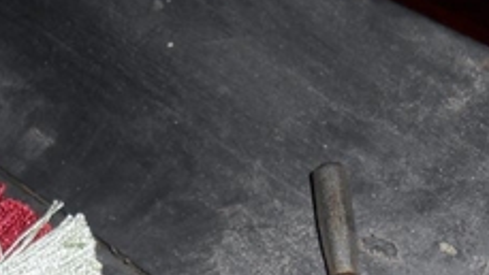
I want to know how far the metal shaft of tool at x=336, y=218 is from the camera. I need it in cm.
33.0 cm
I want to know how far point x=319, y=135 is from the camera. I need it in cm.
36.0 cm
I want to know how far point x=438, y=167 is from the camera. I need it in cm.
35.4 cm
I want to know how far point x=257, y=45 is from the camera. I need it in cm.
37.9 cm
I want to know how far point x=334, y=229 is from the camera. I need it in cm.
32.9 cm
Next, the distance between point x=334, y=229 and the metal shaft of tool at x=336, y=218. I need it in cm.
0.3 cm
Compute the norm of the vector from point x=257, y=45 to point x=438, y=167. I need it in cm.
7.2 cm
